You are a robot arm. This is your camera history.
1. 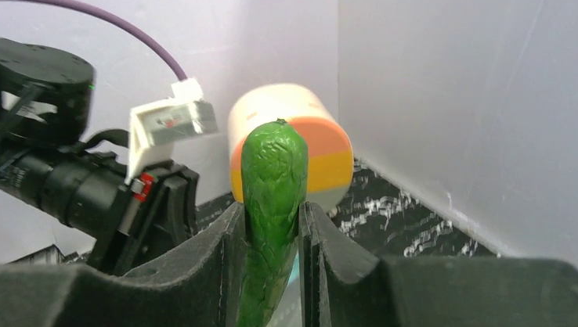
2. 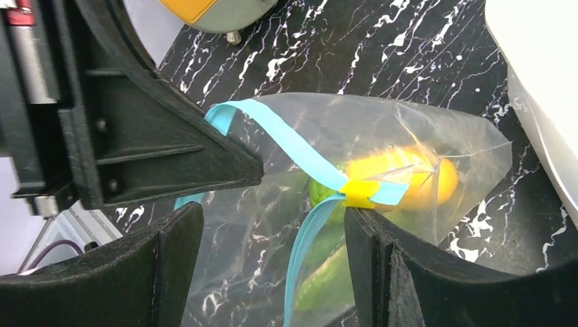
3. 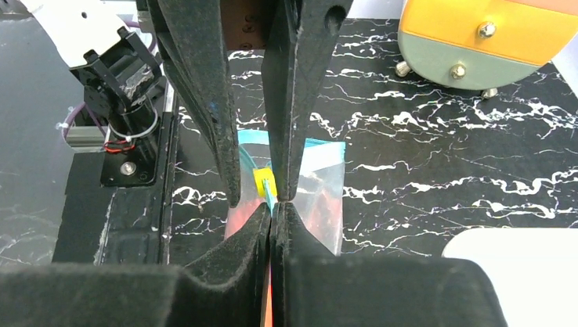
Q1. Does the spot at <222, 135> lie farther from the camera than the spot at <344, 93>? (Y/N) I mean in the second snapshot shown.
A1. N

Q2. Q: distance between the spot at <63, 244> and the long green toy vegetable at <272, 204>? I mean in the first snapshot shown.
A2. 75.0cm

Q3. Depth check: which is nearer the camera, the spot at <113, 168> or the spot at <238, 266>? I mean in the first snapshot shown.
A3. the spot at <238, 266>

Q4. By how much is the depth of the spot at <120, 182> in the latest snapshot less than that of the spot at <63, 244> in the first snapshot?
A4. 25.8cm

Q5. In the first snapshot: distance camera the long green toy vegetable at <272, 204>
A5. 13.6cm

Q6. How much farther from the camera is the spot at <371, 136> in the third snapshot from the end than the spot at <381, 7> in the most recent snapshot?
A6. 15.7cm

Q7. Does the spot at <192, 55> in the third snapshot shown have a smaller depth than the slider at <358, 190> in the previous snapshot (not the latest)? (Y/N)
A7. Y

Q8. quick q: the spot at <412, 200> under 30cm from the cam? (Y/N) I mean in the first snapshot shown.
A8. N

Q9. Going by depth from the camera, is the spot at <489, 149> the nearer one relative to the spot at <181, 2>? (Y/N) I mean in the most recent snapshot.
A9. N

